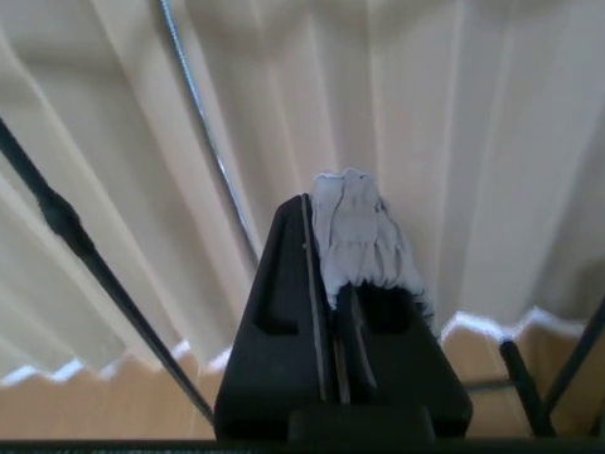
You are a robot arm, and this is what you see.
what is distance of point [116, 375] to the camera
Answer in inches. 50.4 in
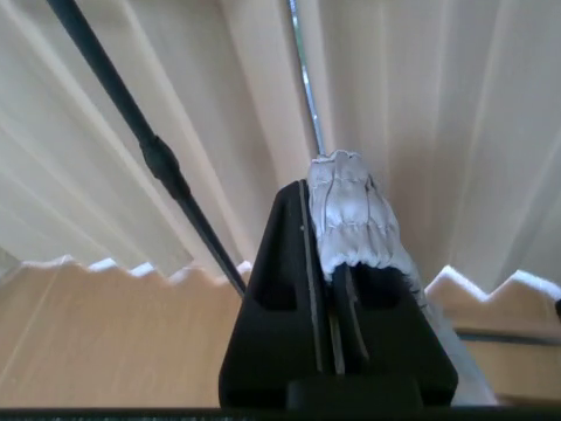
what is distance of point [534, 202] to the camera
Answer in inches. 30.5 in
